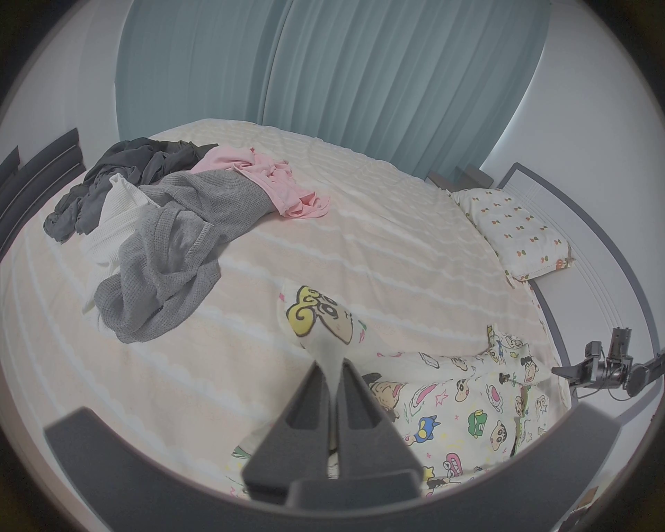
please estimate depth for the point at (342, 211)
Answer: 39.8 centimeters
Where along the depth axis is the point at (218, 405), counting from the camera?
Answer: 12.7 centimeters
How far away does the point at (477, 198) sit from the point where this was shot?
Answer: 77.3 centimeters
Is the point at (366, 197) set back farther from the camera than the point at (230, 230)?
Answer: yes
How far away does the point at (207, 227) sit from the point where this was shot?
Answer: 20.8 centimeters
